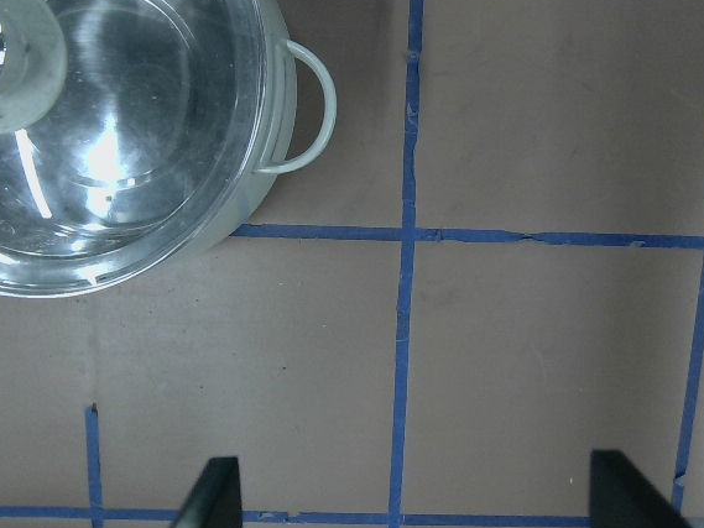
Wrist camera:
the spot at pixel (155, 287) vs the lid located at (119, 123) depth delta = 3.3 inches
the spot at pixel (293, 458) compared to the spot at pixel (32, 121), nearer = The spot at pixel (32, 121)
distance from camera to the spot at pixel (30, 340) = 17.8 inches
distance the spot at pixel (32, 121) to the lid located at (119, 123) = 3.9 inches
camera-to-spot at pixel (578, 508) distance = 18.6 inches
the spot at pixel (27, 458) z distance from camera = 18.4 inches
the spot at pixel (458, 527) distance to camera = 18.7 inches
